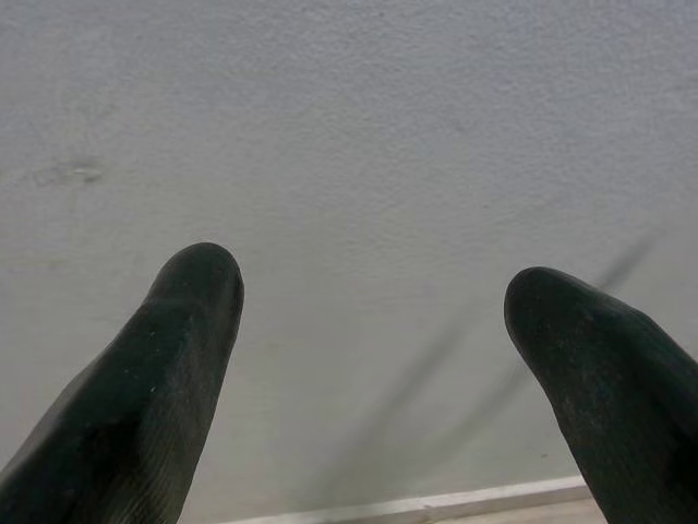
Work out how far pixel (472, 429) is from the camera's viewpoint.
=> 0.514 meters
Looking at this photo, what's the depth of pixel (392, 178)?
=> 0.249 meters
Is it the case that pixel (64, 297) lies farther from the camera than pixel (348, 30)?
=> Yep
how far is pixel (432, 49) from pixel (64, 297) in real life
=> 0.267 meters
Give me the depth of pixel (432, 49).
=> 0.202 meters
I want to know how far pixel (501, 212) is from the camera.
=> 0.276 meters
